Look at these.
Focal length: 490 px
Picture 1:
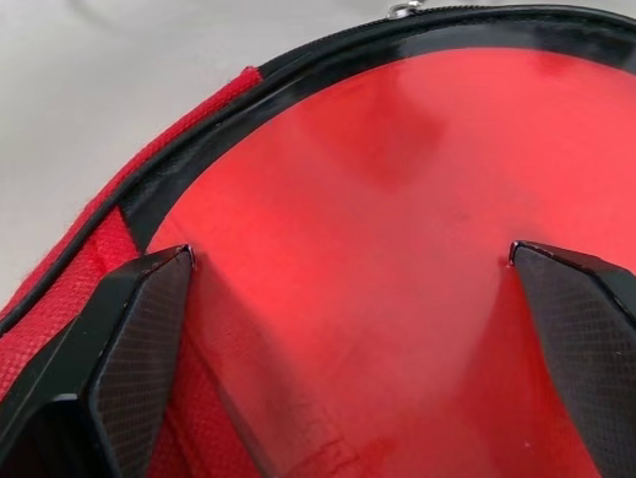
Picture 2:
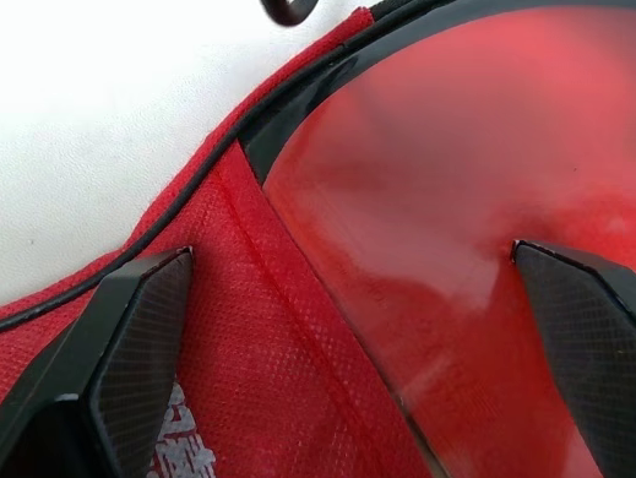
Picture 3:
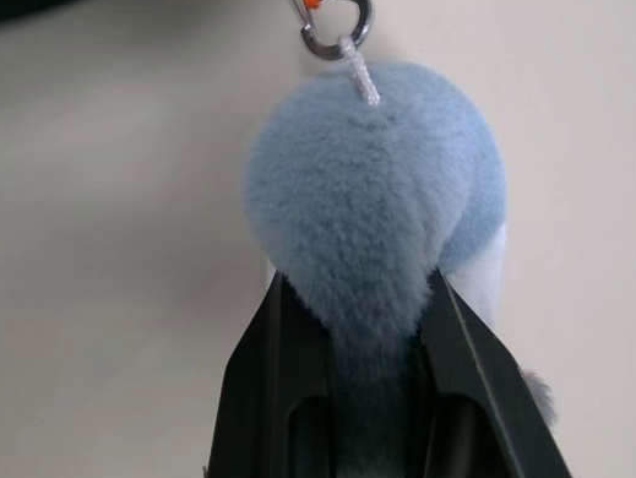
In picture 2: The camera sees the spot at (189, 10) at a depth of 132 mm.
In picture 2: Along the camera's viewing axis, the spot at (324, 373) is 94 mm out.
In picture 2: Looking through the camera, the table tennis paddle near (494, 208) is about 107 mm away.
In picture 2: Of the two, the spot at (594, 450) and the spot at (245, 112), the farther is the spot at (245, 112).
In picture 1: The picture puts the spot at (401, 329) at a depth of 101 mm.
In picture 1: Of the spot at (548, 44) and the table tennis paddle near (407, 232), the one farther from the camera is the spot at (548, 44).
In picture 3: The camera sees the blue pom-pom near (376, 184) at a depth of 69 mm.
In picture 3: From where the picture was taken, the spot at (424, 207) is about 70 mm away.
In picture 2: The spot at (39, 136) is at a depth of 120 mm.
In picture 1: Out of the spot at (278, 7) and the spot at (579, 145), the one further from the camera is the spot at (278, 7).
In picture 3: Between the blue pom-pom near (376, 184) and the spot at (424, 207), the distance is 8 mm.
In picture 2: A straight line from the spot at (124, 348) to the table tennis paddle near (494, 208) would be 80 mm long.
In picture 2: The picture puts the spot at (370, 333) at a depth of 99 mm.
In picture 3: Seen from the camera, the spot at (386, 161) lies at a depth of 71 mm.
